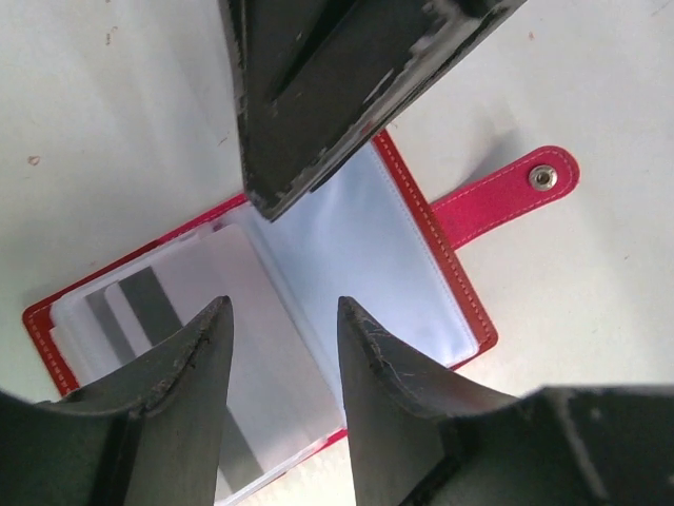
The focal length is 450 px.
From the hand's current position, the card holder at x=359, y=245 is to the right.
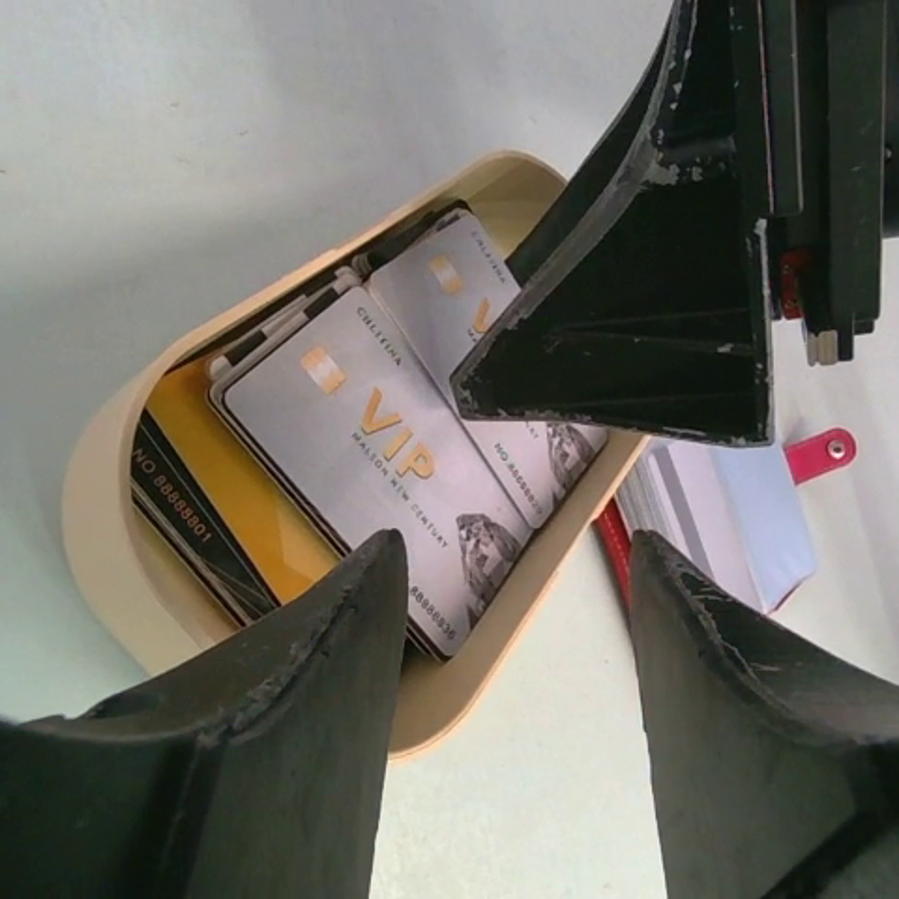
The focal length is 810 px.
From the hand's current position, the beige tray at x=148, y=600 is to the left.
